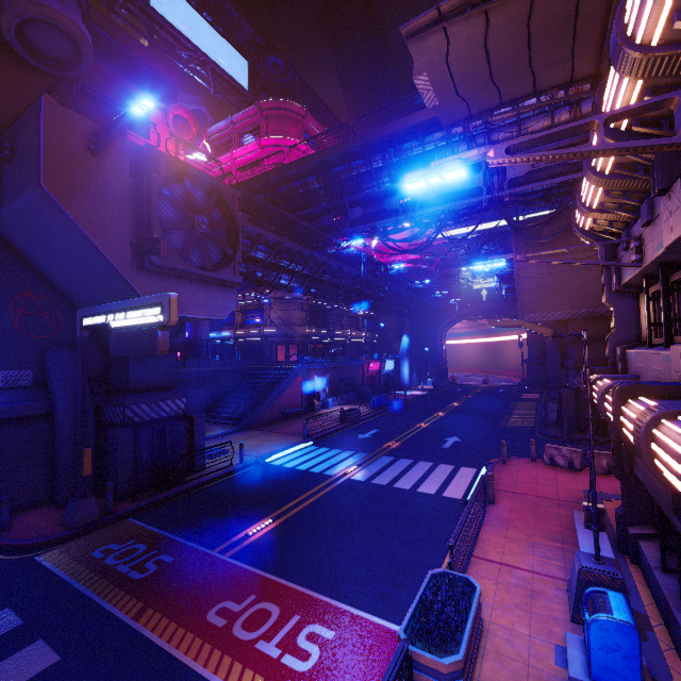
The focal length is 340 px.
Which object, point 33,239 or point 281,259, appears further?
point 281,259

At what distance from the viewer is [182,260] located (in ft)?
41.4

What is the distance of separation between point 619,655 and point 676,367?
456 cm

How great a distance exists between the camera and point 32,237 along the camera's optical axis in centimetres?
1212

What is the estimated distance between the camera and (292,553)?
9.72 m

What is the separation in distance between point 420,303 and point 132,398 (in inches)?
1429

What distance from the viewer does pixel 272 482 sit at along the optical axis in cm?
1524

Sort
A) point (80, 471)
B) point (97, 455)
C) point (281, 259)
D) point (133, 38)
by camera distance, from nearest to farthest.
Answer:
point (80, 471) < point (97, 455) < point (281, 259) < point (133, 38)

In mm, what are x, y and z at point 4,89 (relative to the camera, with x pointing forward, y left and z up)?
(13094, 12910, 9636)

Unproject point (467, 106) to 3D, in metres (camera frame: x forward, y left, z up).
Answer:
(10.06, -3.76, 6.90)

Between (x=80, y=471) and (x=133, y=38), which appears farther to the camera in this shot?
(x=133, y=38)

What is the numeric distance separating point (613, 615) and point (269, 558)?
775 cm

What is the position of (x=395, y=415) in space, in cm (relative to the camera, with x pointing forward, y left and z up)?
(3075, -495, -677)

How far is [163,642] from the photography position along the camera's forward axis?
22.3ft

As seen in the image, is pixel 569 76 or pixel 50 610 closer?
pixel 50 610

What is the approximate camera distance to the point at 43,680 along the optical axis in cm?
606

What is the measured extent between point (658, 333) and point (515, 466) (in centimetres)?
977

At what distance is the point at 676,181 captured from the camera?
15.8 ft

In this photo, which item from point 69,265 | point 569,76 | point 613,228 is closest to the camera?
point 613,228

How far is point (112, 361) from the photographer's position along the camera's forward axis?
15367 mm

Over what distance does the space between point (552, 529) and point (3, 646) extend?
13.6 meters

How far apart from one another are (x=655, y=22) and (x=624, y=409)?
455 cm

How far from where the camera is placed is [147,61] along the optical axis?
3469cm
